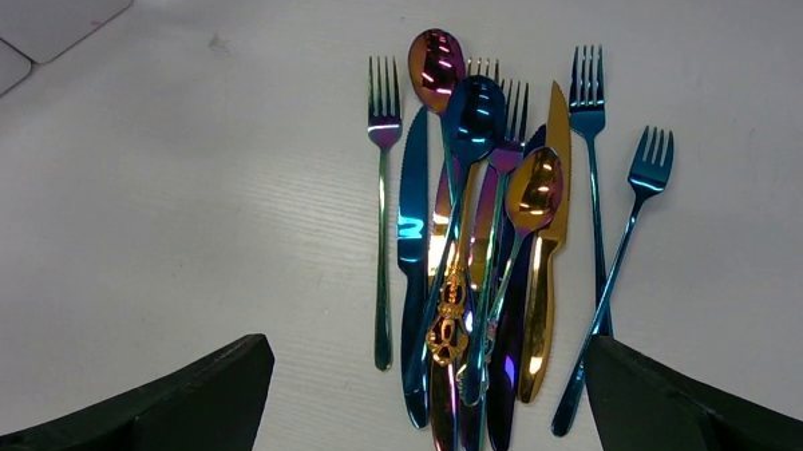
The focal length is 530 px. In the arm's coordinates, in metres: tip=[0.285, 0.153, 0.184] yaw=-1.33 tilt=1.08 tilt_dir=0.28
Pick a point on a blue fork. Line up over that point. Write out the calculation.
Blue fork: pixel (649, 174)
Going straight down, the gripper lands at: (451, 372)
Offset right in the image ≈ 0.125 m
Offset up in the image ≈ 0.120 m
Image right, in the arm's axes = (cos(yaw), sin(yaw)) = (cos(-1.33), sin(-1.33)) = (0.238, -0.971)
Image up, in the arm's axes = (-sin(yaw), cos(yaw)) = (0.971, 0.238)
Move = offset right × image right + offset up × image up = 0.125 × (0.238, -0.971) + 0.120 × (0.971, 0.238) = (0.146, -0.093) m
Goal = tip + move = (0.285, 0.153) + (0.146, -0.093) = (0.431, 0.060) m
Distance to move = √(0.146² + (-0.093)²) = 0.173 m
Lined up already (within 0.02 m)? 0.173 ≥ 0.02, so no
